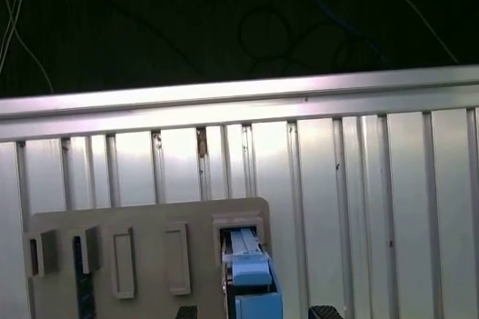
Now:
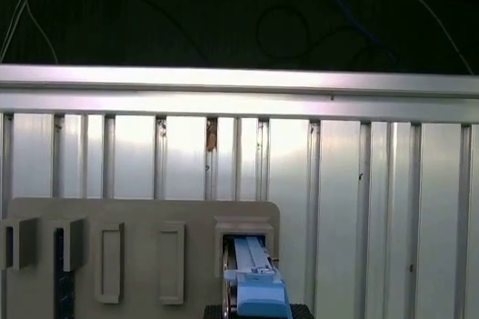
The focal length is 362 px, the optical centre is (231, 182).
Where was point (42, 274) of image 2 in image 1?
[64, 279]
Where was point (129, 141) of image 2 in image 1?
[130, 155]
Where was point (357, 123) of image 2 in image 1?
[330, 119]
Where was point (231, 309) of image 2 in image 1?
[228, 282]
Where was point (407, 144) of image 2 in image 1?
[376, 133]
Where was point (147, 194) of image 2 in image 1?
[150, 200]
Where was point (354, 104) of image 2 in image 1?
[326, 102]
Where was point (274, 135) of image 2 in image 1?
[257, 138]
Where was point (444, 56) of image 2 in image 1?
[422, 41]
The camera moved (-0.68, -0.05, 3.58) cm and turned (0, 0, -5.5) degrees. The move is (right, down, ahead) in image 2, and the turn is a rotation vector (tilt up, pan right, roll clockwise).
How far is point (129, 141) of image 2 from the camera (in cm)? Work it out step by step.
Match in image 1: (130, 155)
Lens distortion: small
Without the rotation = (130, 155) rotated by (0, 0, 5.5) degrees = (133, 145)
Parallax in x = 133 - 129 = 4 px, too small to triangulate
Depth ≈ 28.0 cm
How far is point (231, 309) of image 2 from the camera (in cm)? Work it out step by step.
Match in image 1: (228, 282)
Lens distortion: small
Without the rotation = (228, 282) rotated by (0, 0, 5.5) degrees = (218, 281)
Parallax in y = 281 - 309 = -28 px
Pixels from centre = 281 - 182 = 99 px
Depth = (focal length · move down - pixels from centre · move ahead) / parallax = (362 · (-0.05) - 99 · 3.58) / (-28) = (-18.1 - 354.42) / (-28) = -372.52 / (-28) = 13.3 cm
